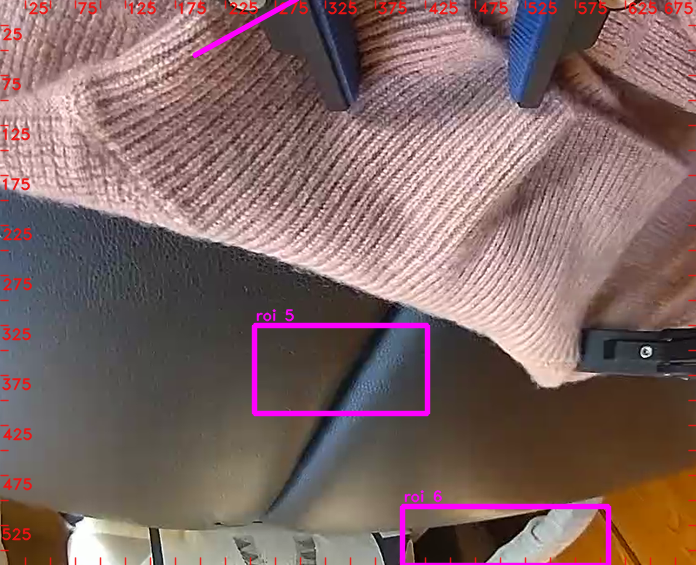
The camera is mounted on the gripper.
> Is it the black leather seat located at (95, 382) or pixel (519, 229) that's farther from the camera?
black leather seat located at (95, 382)
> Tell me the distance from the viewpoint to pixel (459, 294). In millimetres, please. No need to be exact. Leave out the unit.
151
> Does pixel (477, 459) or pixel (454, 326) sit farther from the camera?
pixel (477, 459)
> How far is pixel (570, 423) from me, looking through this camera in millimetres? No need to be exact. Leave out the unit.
315
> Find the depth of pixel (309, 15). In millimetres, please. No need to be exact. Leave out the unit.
79
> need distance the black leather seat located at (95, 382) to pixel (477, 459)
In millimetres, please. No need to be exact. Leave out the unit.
229
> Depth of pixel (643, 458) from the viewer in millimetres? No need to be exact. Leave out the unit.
429
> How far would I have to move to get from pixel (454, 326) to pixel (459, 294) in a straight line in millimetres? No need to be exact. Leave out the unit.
74
